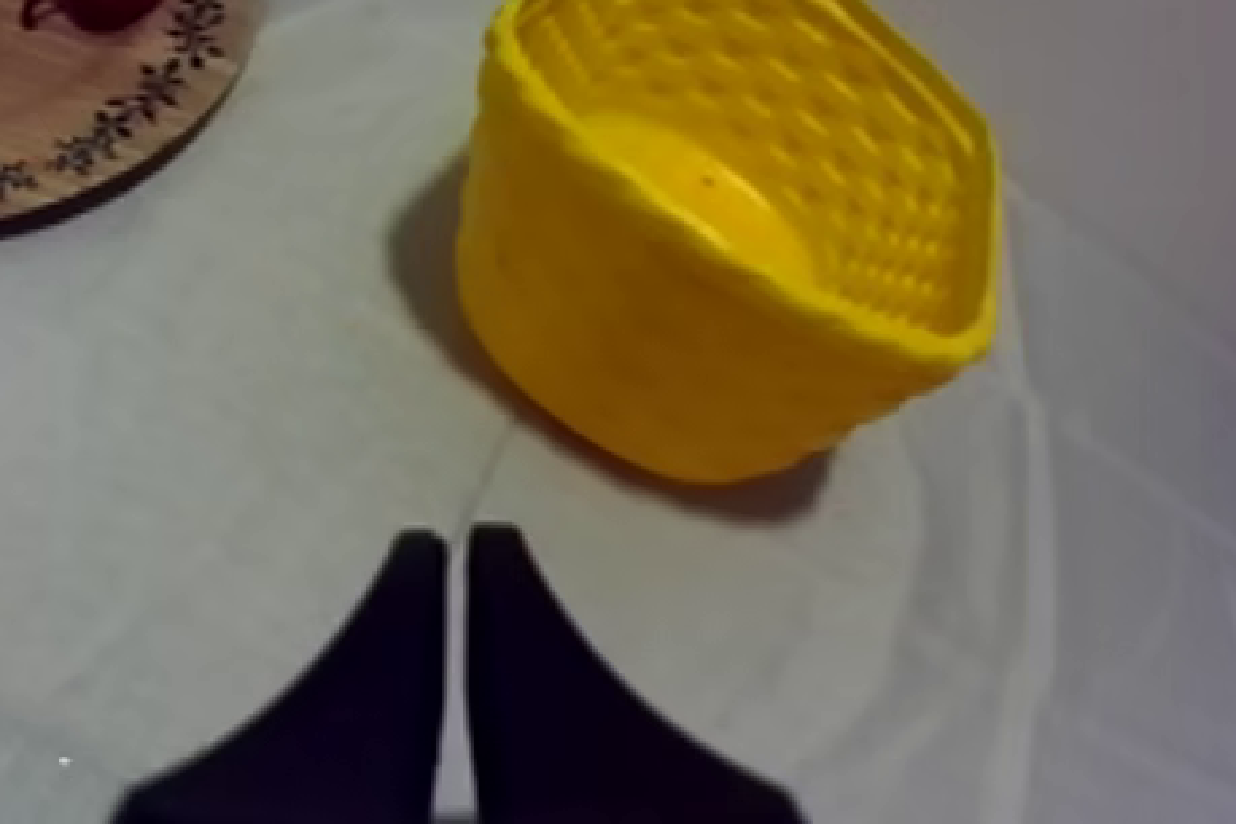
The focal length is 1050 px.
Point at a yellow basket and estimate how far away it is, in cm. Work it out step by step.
Position in the image: (723, 351)
Opposite edges: (503, 5), (901, 403)
Size in pixels = √((901 - 503)² + (403 - 5)²) = 563 px
Real size ≈ 16.5 cm
Depth = focal length · real size / size in pixels = 1050 · 16.5 / 563 = 30.8 cm
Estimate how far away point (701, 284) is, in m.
0.268
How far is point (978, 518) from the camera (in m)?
0.390
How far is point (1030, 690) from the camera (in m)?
0.339
